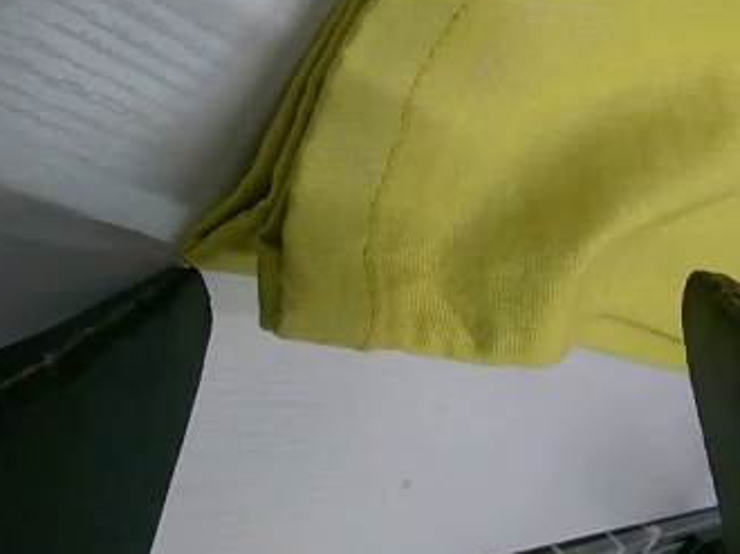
- Which way should the end effector shift to line up with the yellow cloth near 691,16, left or right? Answer in a sentence.
- Compared with the jaws, the yellow cloth near 691,16 is off to the right.
- What is the remaining forward travel for the fingers to reach the yellow cloth near 691,16? Round it. Answer in a sentence.
- In the pointing direction, the distance still to close between the jaws and the yellow cloth near 691,16 is 0.08 meters.
